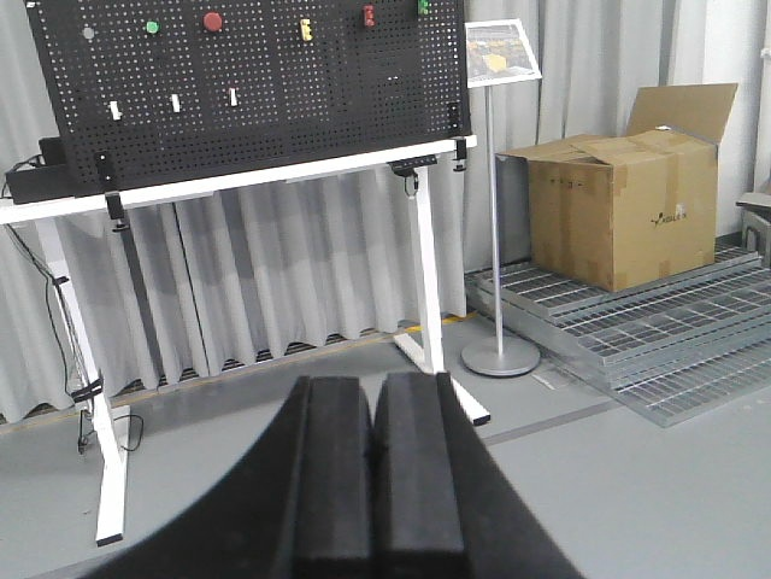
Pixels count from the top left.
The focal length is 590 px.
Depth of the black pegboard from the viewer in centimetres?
Around 131.6 centimetres.

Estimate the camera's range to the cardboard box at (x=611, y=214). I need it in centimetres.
Around 199.1 centimetres.

